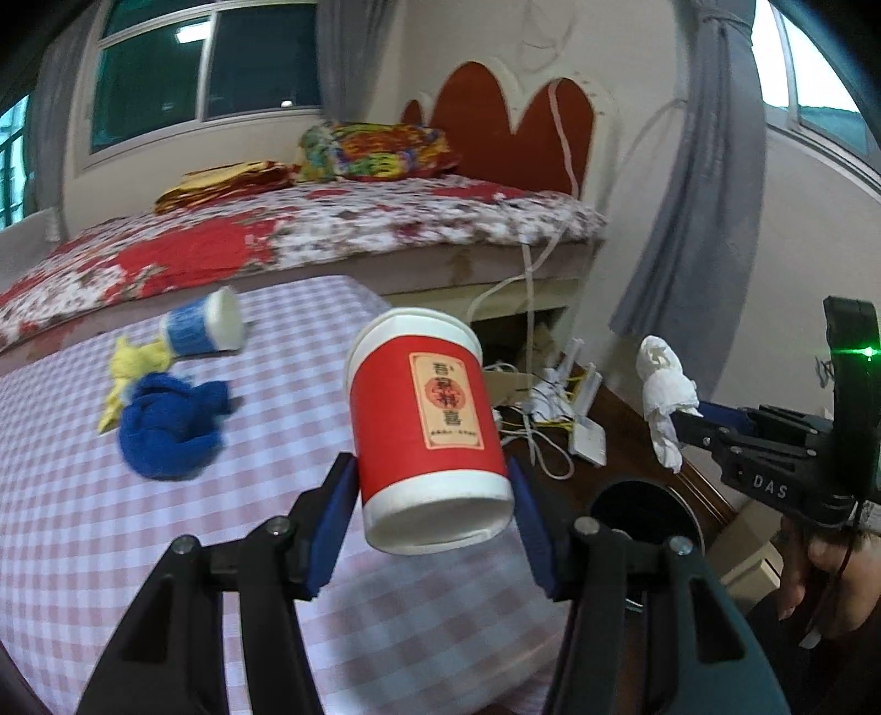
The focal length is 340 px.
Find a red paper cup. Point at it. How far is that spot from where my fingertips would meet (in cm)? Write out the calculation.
Where the fingertips would meet: pixel (429, 463), depth: about 13.1 cm
Red paper cup: pixel (435, 487), depth: about 9.1 cm
Forward = object depth - fingertip depth = 9.1 - 13.1 = -4.0 cm
Right of the fingertips: about 0.2 cm
Down from the fingertips: about -0.3 cm
Distance = sqrt(forward^2 + right^2 + down^2) = sqrt((-4.0)^2 + 0.2^2 + (-0.3)^2) = 4.0 cm
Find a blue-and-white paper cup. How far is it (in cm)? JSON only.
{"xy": [203, 326], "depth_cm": 28.0}
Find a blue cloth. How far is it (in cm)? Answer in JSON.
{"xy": [169, 433], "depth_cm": 18.2}
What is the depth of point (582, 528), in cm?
7.2
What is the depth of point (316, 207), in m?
0.556
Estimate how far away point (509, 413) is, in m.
0.900
